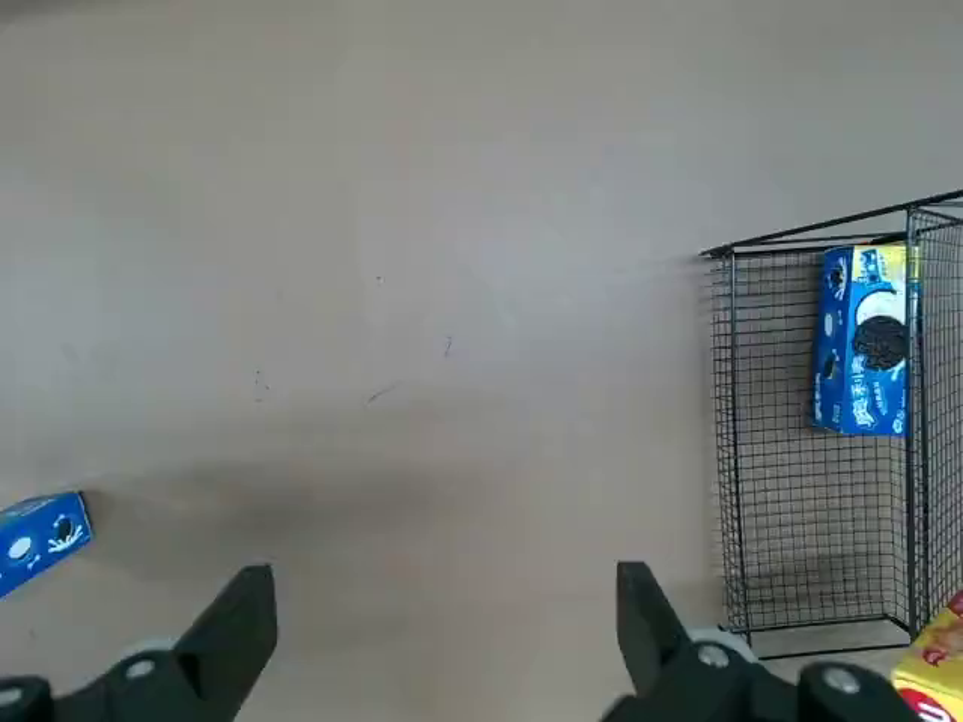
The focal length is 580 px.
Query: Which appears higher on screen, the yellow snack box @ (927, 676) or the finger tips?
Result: the finger tips
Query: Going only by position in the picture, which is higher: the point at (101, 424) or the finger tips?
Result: the point at (101, 424)
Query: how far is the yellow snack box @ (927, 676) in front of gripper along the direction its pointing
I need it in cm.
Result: 17.5
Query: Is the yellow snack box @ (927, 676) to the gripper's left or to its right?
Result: right
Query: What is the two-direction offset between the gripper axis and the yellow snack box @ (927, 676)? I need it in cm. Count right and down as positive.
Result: [27.3, 15.3]
